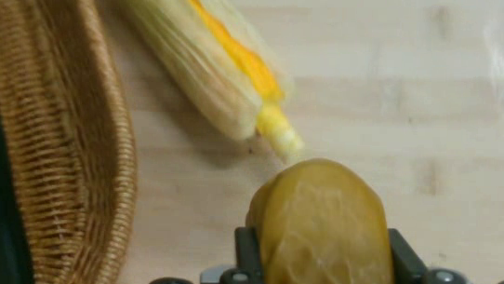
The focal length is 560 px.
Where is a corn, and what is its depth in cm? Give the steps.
Pixel: (218, 59)
Edge pixels: (162, 63), (234, 7)
Size in the image = sqrt((234 - 162)^2 + (63 - 7)^2) = 91 px
Actual size ≈ 5.3 cm
Distance = focal length * actual size / size in the image = 560 * 5.3 / 91 = 32.6 cm
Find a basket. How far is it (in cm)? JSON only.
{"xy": [57, 84], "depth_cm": 35.4}
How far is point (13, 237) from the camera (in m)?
0.310
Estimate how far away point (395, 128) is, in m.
0.332
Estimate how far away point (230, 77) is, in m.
0.305
